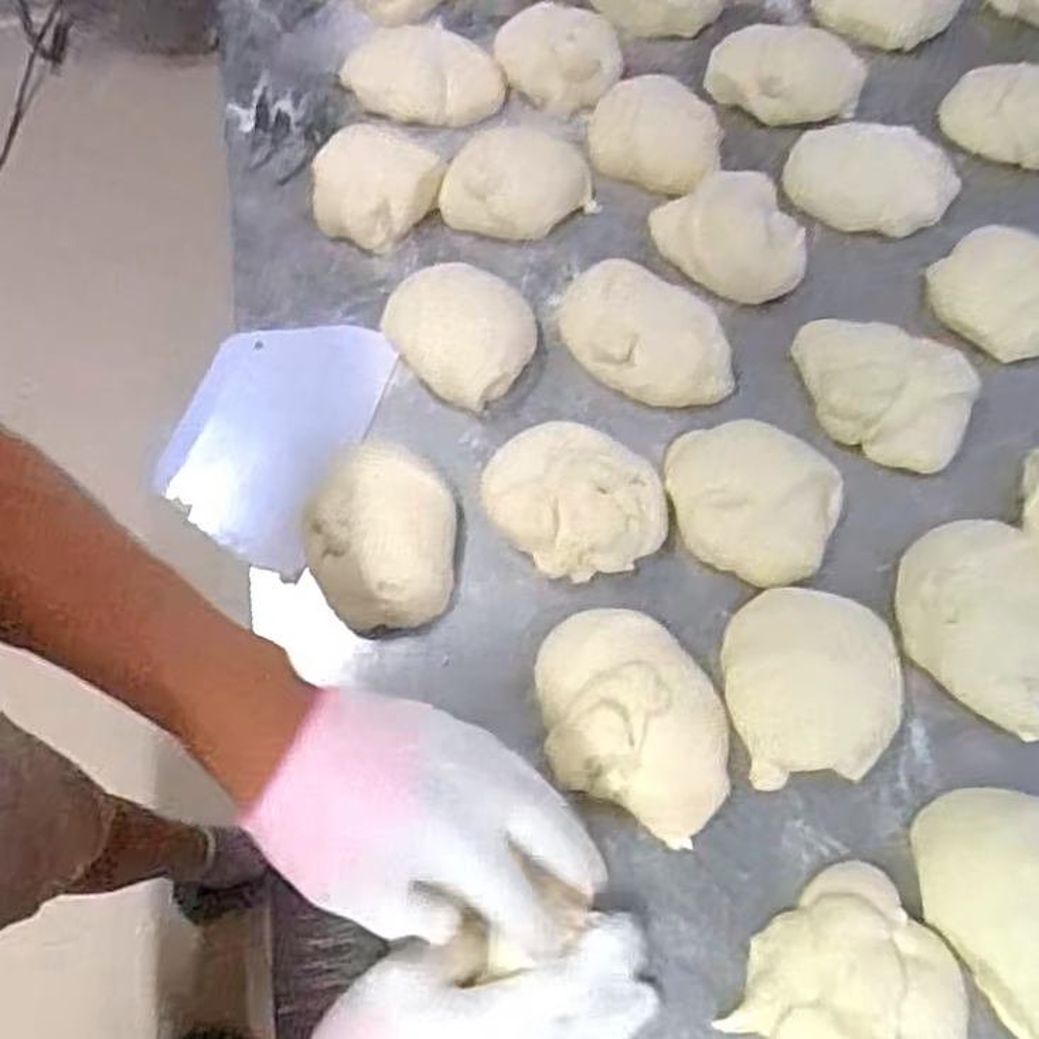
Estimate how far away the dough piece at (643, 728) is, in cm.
49.9
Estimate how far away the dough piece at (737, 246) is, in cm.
65.0
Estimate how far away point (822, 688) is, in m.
0.488
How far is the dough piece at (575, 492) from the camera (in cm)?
55.4
